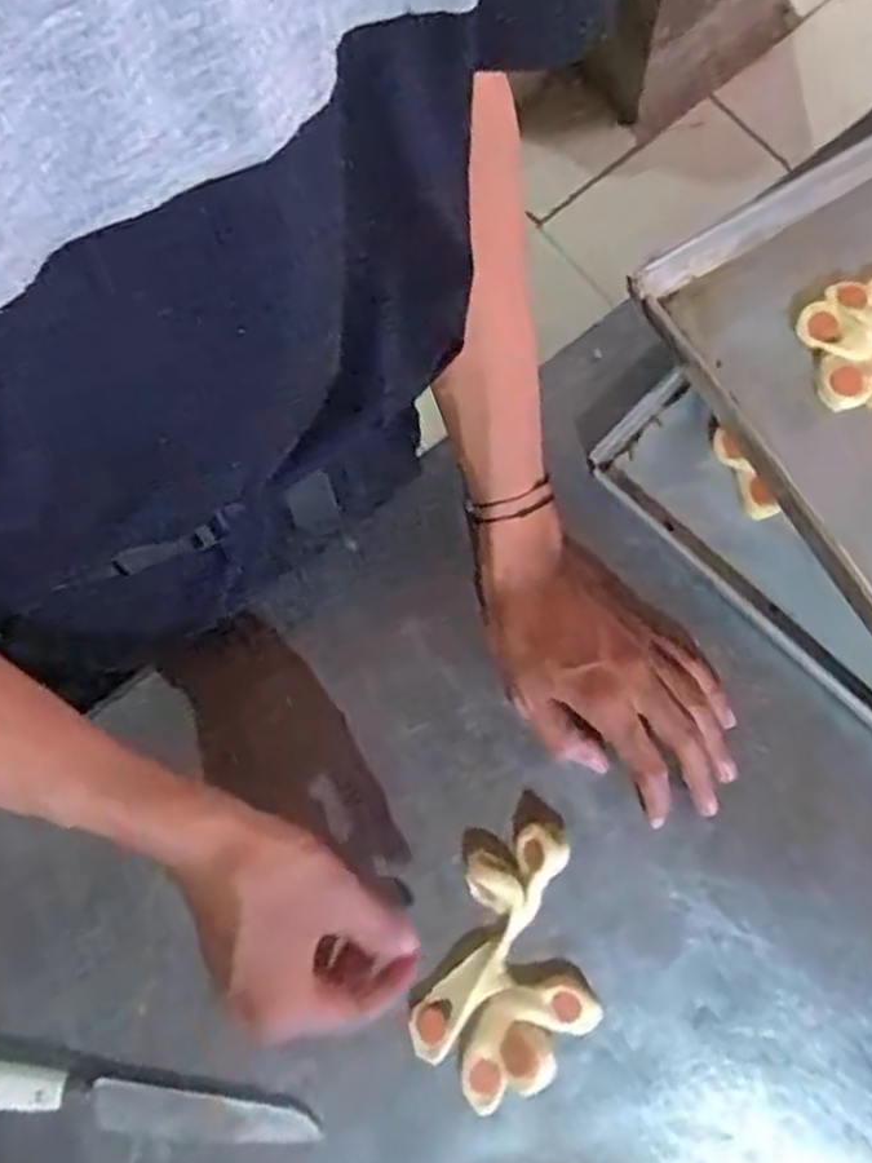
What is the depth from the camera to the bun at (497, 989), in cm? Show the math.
Opposite edges: (490, 832), (490, 1115)
Actual span across the line of sight ≈ 15.4 cm
Span in pixels = 1115 - 832 = 283 px
Focal length ≈ 930 px
Distance from the camera = focal length × actual span / span in pixels = 930 × 15.4 / 283 = 50.6 cm
